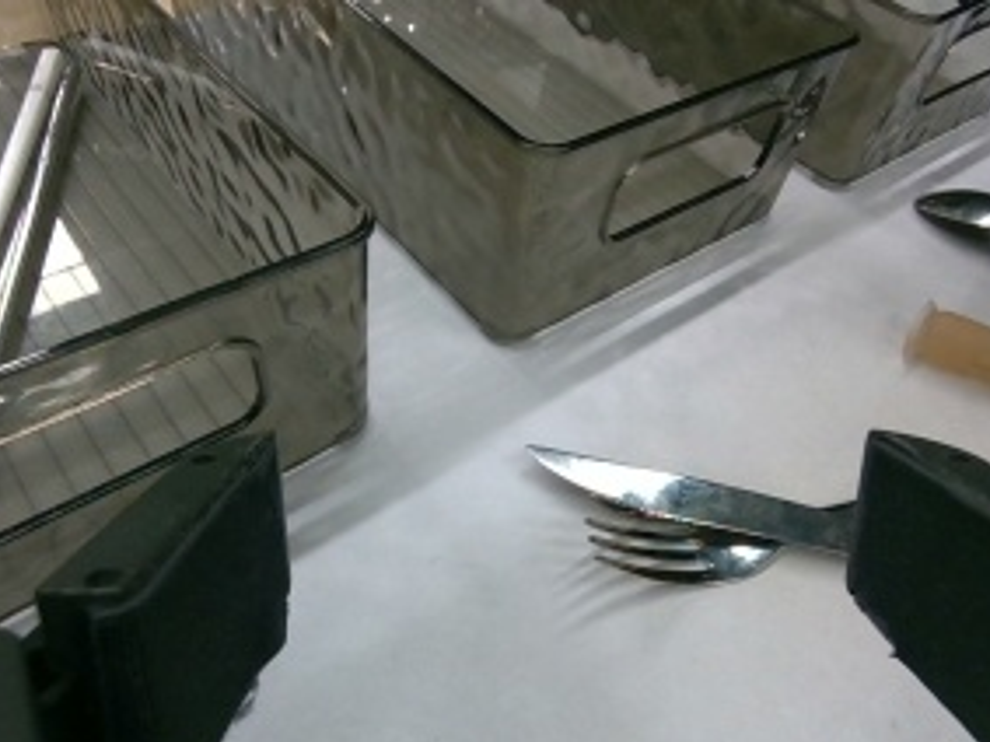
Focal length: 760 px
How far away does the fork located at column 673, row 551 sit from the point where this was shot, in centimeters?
around 21.3 centimeters
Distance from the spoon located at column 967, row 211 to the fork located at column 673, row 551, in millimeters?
around 231 millimeters
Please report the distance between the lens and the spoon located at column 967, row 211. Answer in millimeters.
around 329 millimeters
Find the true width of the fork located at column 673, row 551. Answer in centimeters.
around 1.7 centimeters
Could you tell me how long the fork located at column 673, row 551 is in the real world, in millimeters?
around 51 millimeters
